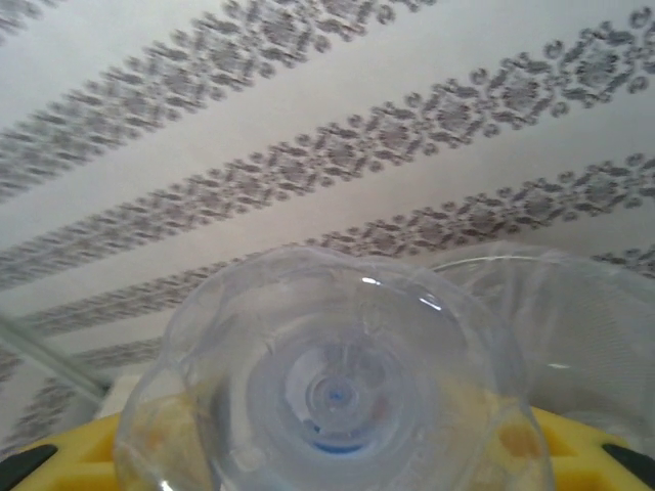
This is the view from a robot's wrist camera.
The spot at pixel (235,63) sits 15.0 in from the camera.
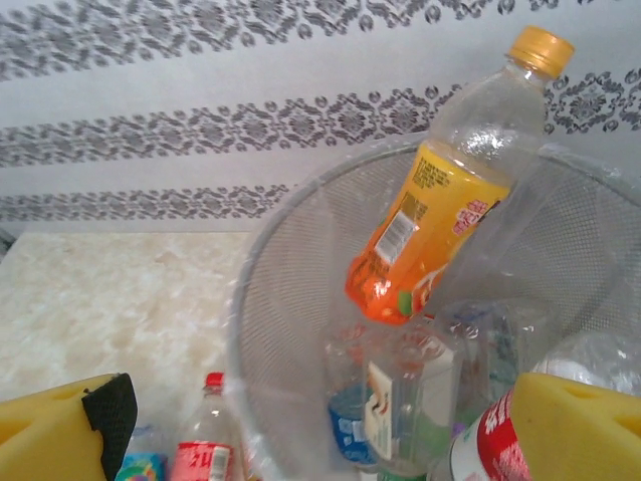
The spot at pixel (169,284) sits 24.8 in from the camera.
